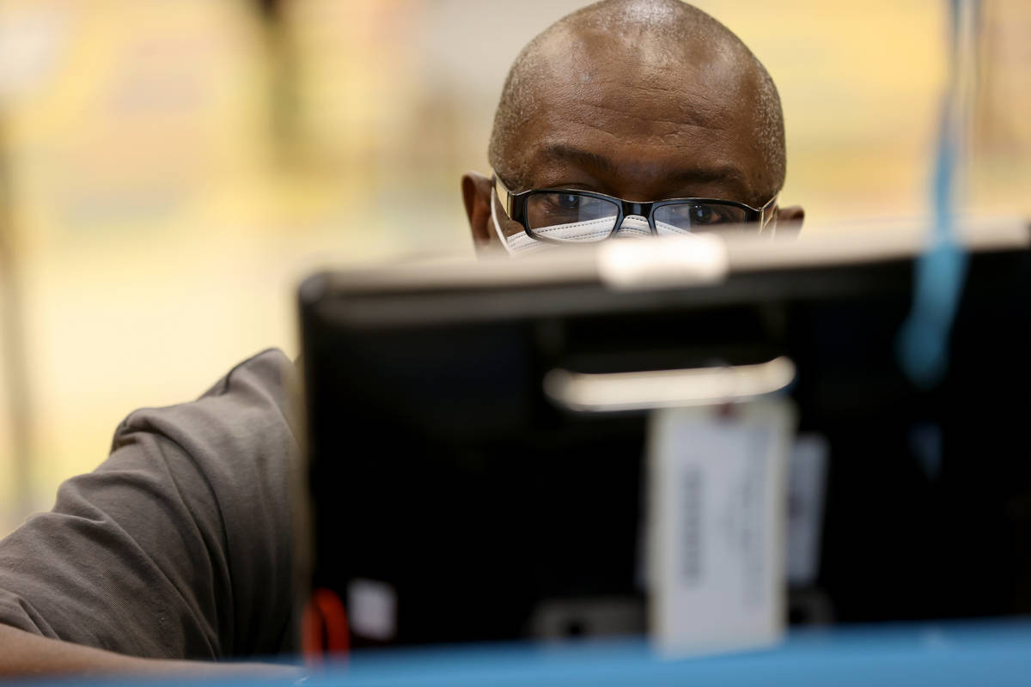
Judging from the image, the eyeglasses is about 15.0 cm long.
Measured across, the mask ear loop at (x=496, y=221) comes to 0.3 cm.
The eyeglasses appears at a camera distance of 89.1 cm.
